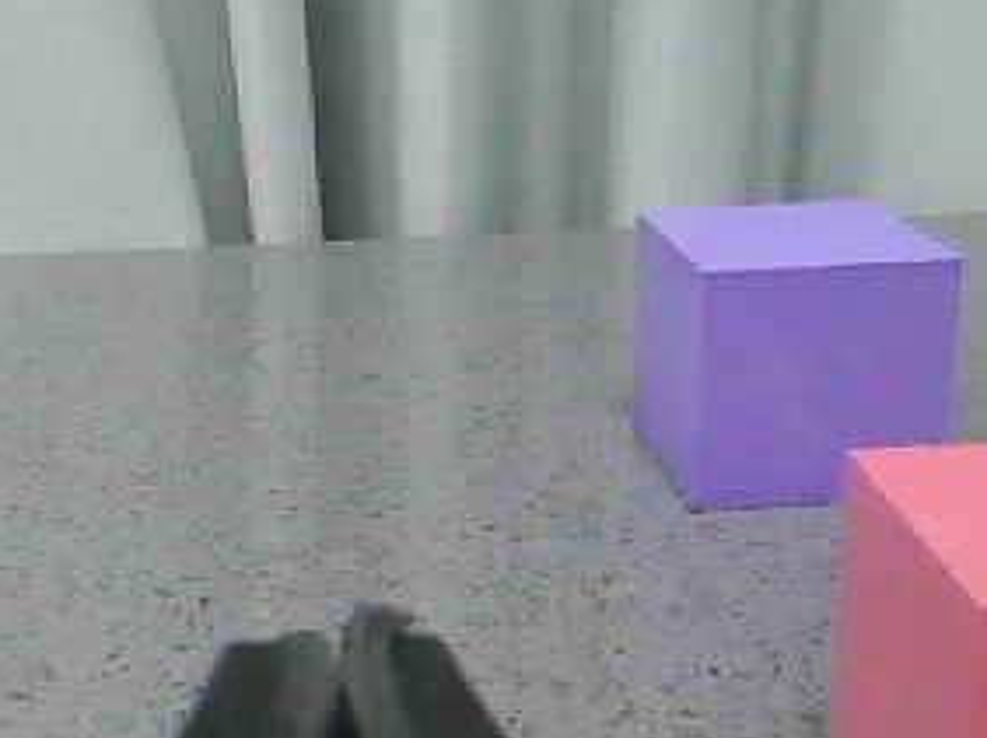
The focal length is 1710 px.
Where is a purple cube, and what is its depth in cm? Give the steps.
Pixel: (796, 323)
Edge pixels: (635, 353), (953, 353)
Apparent span = 953 − 635 = 318 px
Actual span ≈ 8.0 cm
Distance = focal length × actual span / apparent span = 1710 × 8.0 / 318 = 43.0 cm
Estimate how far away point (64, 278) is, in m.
0.623
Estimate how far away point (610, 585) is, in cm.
37.2
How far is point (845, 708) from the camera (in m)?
0.295
